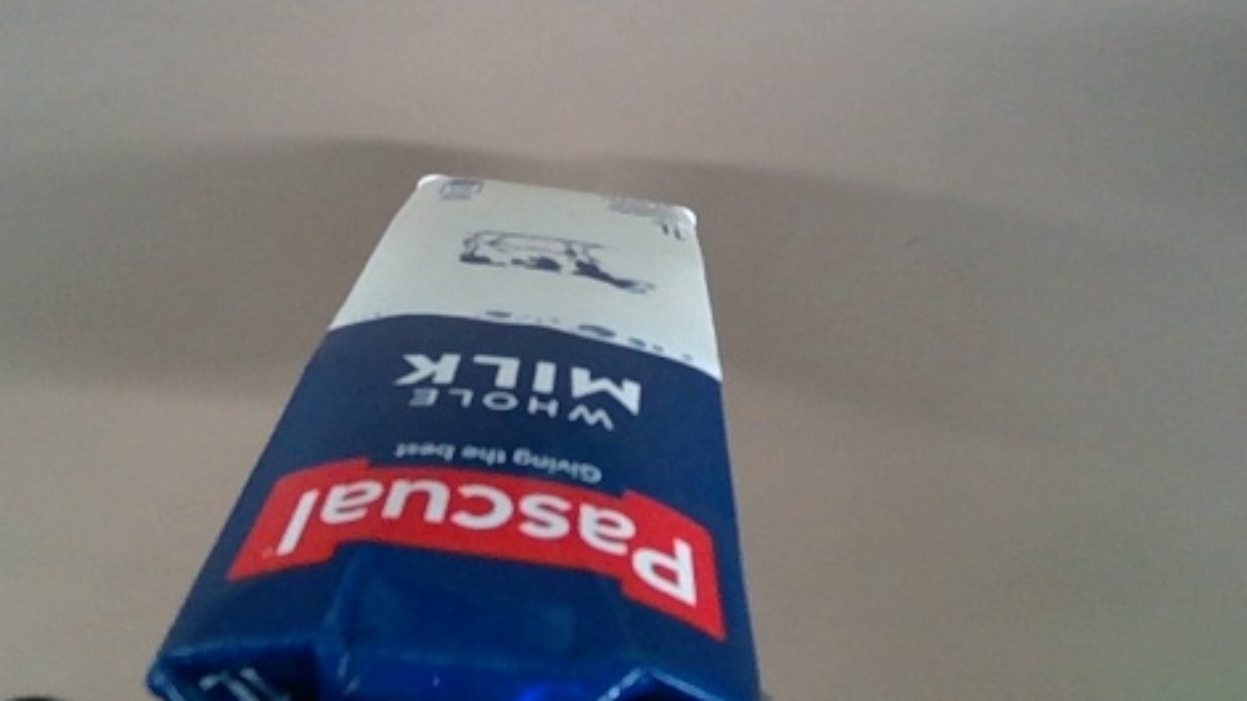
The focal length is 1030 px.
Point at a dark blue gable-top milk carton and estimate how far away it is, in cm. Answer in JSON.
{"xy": [461, 622], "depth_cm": 9.7}
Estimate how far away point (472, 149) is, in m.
0.363
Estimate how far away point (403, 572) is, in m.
0.101
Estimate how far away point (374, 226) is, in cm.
37.6
